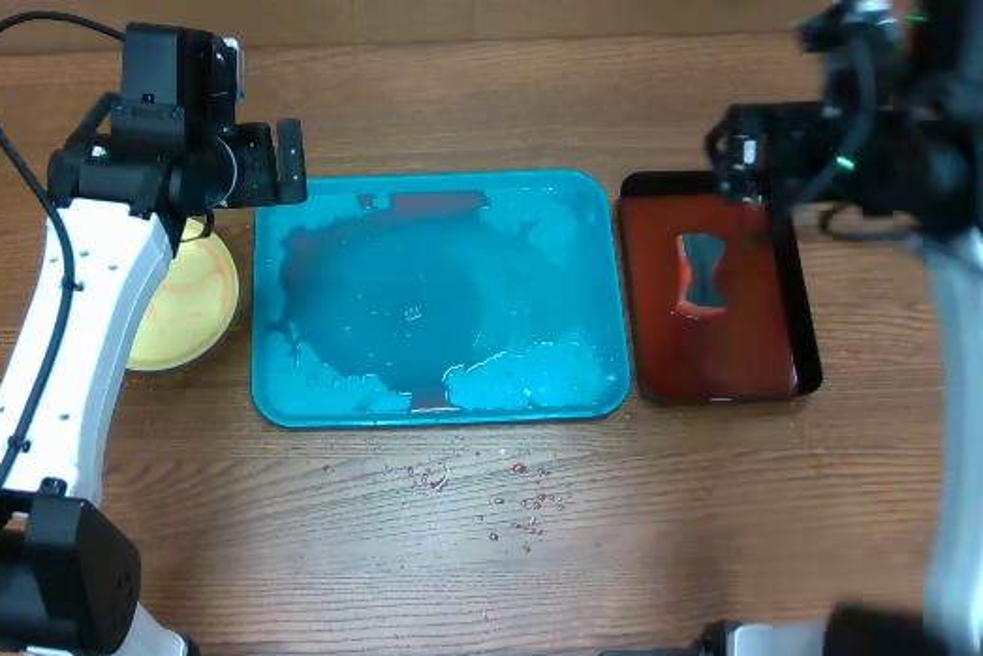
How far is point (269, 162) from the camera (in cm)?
68.7
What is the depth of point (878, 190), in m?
0.509
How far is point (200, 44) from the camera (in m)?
0.581
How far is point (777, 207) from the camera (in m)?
0.570
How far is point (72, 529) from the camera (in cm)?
41.0
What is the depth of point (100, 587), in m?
0.448
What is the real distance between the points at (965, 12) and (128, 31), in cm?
48.3
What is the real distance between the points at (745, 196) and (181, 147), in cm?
38.1
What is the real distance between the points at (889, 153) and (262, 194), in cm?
43.8
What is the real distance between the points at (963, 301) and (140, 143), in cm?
45.6
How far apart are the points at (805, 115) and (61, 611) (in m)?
0.533
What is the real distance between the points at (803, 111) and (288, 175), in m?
0.382
